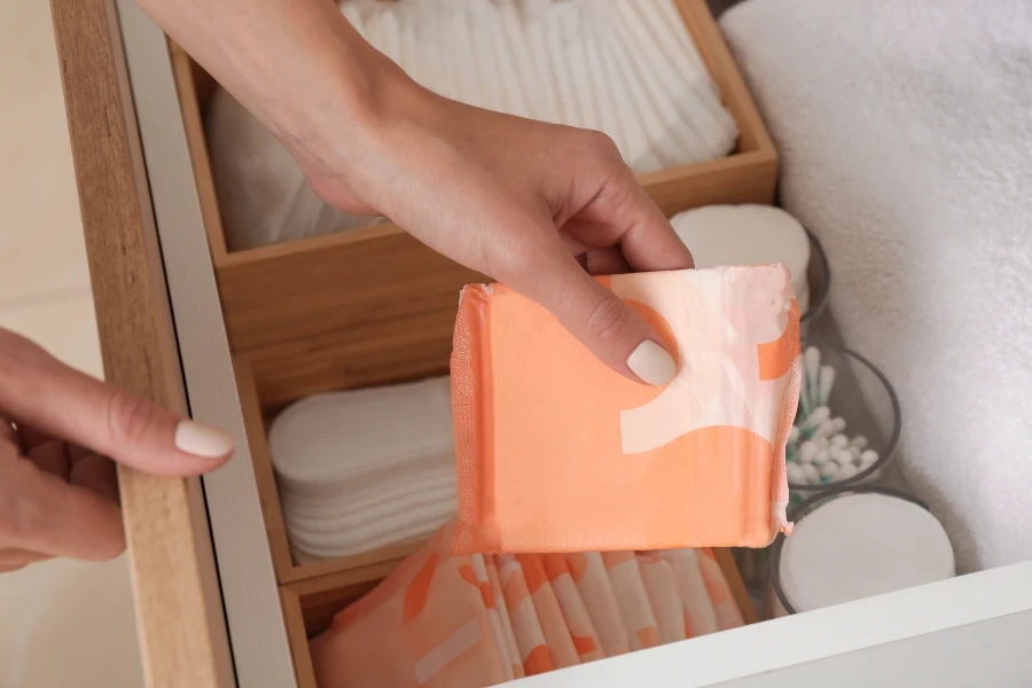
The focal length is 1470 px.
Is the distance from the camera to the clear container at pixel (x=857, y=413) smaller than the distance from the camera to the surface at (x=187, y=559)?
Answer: No
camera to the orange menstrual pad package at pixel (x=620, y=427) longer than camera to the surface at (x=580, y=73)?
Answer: No
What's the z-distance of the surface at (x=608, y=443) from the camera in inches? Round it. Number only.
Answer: 17
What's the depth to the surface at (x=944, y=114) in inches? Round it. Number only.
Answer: 21
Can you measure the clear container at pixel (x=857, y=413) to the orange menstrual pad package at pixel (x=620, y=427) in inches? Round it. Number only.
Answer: 6
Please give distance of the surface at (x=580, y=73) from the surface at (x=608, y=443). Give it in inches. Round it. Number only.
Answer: 9
